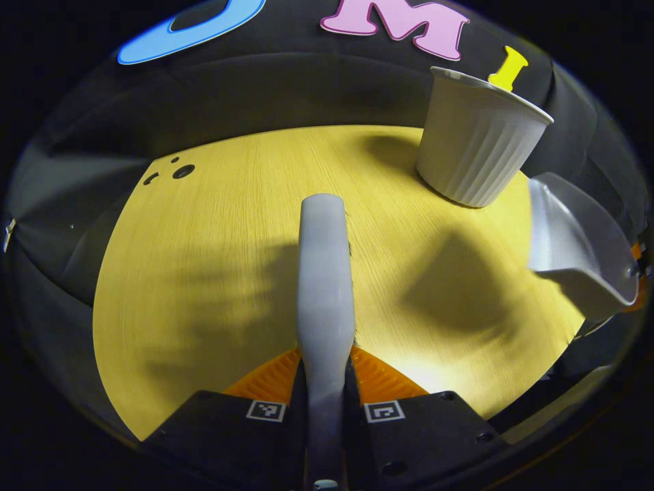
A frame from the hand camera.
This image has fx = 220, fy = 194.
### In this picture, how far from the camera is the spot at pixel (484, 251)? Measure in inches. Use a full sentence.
Along the camera's viewing axis, the spot at pixel (484, 251) is 10.7 inches out.

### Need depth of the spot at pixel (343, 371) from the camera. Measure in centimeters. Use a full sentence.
The camera is separated from the spot at pixel (343, 371) by 10.1 centimeters.

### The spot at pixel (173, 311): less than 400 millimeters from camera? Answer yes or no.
Yes

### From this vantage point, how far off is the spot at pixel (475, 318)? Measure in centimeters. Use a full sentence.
The distance from the camera to the spot at pixel (475, 318) is 21.2 centimeters.

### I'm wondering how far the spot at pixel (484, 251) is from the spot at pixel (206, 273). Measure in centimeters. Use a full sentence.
The Euclidean distance from the spot at pixel (206, 273) to the spot at pixel (484, 251) measures 39.4 centimeters.

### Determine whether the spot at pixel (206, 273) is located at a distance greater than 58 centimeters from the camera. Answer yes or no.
No

